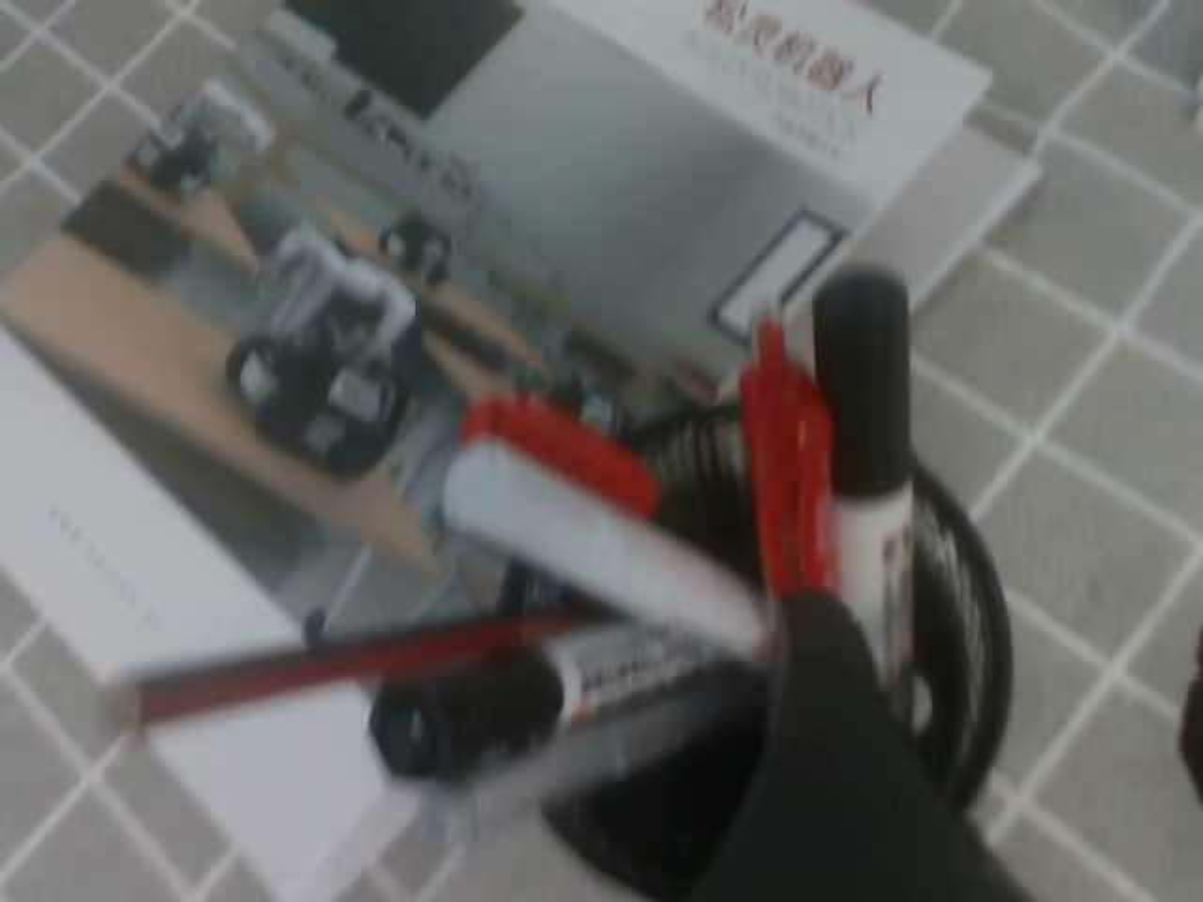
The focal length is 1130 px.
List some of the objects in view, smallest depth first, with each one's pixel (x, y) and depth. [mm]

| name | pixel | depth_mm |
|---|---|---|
| red pen | [788, 427] | 184 |
| black mesh pen holder | [655, 831] | 212 |

